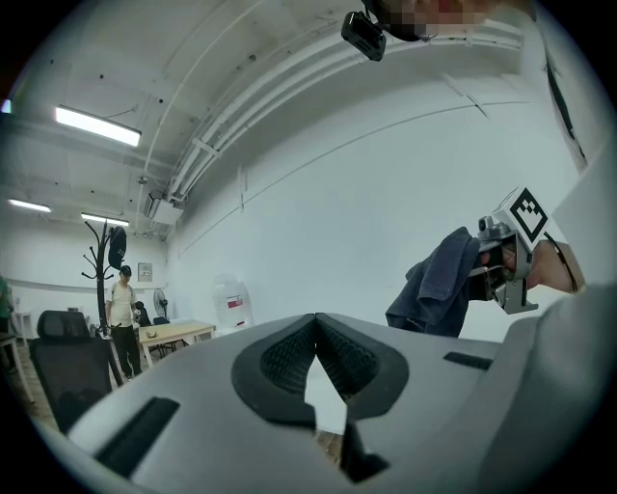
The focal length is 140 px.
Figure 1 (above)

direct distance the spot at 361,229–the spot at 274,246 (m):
0.76
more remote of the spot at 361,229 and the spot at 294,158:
spot at 294,158
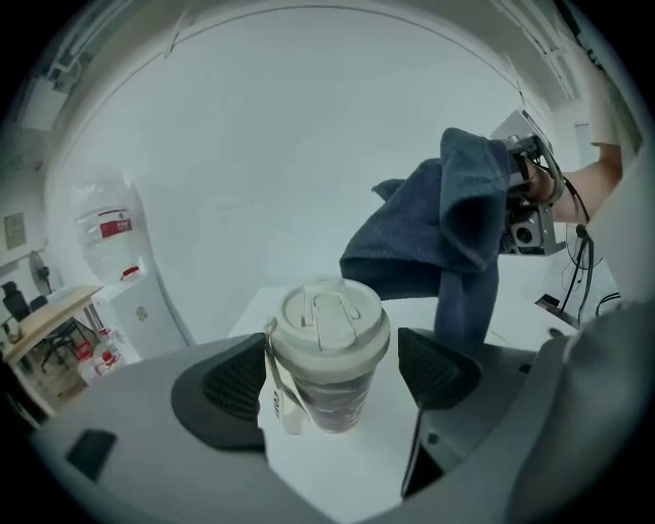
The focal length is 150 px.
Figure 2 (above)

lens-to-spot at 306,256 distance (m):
0.57
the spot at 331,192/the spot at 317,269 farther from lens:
spot at 317,269
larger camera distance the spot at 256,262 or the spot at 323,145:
spot at 256,262
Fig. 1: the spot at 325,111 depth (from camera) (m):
1.18
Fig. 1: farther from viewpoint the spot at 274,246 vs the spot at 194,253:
spot at 194,253
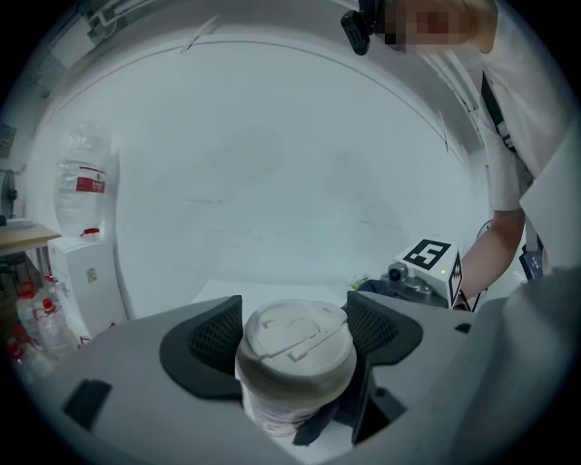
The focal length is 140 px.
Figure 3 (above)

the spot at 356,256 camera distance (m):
0.63
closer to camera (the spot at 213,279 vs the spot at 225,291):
spot at 225,291
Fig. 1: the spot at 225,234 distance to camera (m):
1.70
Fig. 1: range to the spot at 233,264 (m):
1.55
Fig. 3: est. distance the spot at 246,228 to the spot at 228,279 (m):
0.24
